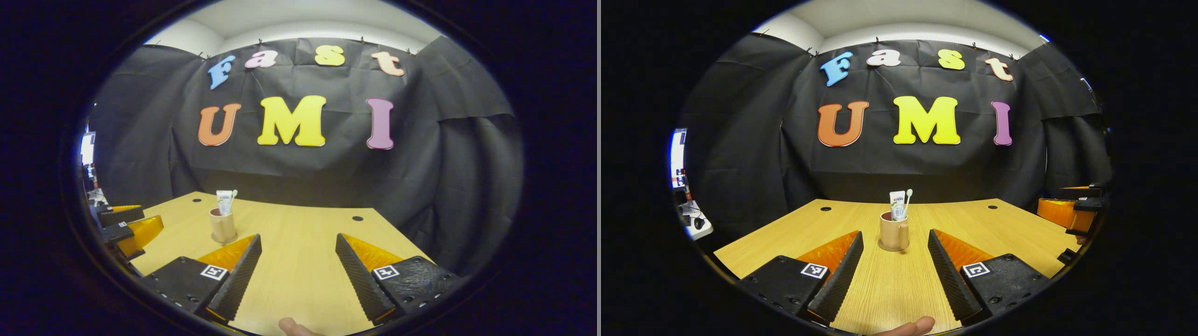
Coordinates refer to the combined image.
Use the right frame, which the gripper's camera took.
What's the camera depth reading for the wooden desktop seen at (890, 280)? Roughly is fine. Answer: Roughly 9 inches.
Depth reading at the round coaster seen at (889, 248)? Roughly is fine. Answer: Roughly 14 inches.
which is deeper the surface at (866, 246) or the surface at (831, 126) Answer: The surface at (831, 126).
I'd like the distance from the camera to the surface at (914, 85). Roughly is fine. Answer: Roughly 27 inches.
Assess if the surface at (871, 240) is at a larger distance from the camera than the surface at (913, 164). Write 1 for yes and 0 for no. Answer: 0
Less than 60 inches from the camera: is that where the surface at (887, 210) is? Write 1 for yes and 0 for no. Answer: 1
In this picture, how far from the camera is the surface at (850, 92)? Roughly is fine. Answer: Roughly 28 inches.
